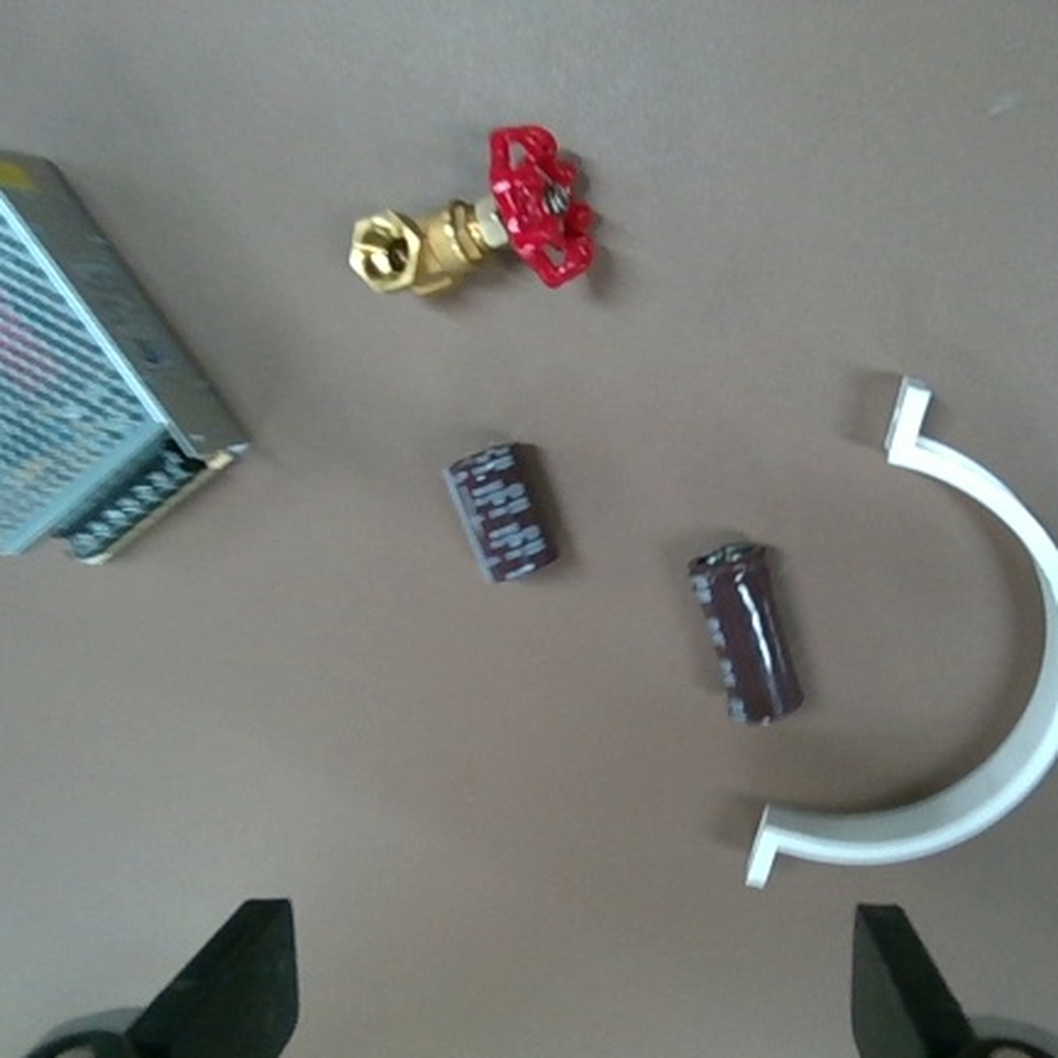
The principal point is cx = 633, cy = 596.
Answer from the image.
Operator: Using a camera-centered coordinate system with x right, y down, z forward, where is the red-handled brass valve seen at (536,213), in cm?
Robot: -3.0, -11.8, 29.1
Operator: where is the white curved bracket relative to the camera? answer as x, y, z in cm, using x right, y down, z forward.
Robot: 10.5, 9.0, 36.0
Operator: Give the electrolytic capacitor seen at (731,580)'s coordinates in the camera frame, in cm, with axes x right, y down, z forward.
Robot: 3.5, -0.6, 33.9
